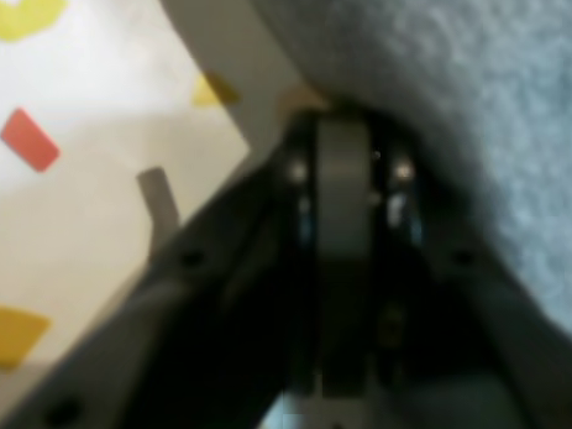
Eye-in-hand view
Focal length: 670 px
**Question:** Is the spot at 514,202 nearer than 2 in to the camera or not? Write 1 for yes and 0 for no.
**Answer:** 0

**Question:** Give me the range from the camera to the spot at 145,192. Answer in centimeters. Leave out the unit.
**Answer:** 10.5

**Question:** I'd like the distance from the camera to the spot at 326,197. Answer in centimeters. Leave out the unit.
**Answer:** 9.1

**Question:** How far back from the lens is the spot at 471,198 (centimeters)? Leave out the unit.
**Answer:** 9.9

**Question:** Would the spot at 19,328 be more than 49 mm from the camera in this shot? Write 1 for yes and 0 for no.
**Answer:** 1

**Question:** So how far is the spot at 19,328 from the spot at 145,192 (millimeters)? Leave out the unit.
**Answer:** 27

